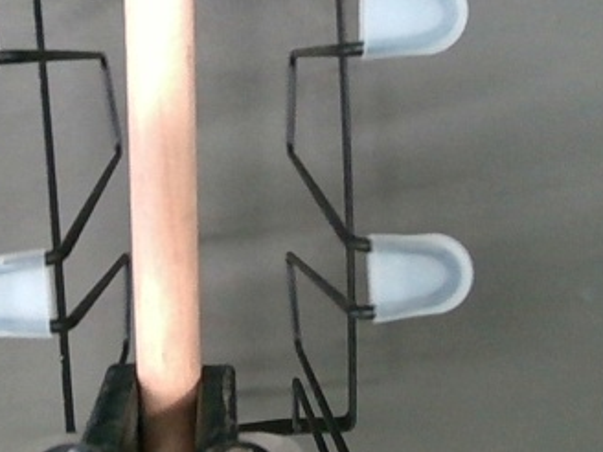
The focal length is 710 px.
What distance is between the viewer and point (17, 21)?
32.8 cm

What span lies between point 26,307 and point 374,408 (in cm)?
27.6

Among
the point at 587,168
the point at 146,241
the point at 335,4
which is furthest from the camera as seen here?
the point at 587,168

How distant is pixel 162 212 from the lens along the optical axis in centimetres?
13.9

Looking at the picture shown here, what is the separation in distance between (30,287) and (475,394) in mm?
303

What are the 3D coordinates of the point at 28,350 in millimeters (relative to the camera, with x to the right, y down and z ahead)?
(-147, 67, 375)

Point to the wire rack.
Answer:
[331,182]

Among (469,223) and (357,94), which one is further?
(469,223)

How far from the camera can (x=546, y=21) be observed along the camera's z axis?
36.0 cm

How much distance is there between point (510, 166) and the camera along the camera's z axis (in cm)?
37.7

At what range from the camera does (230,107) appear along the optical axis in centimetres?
35.4

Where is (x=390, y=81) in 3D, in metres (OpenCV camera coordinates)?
(0.044, -0.072, 0.359)

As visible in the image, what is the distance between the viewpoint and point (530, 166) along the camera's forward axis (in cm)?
37.9

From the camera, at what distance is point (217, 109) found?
0.353 m

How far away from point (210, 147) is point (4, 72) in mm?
110

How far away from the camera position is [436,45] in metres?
0.165

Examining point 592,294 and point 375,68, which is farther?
point 592,294
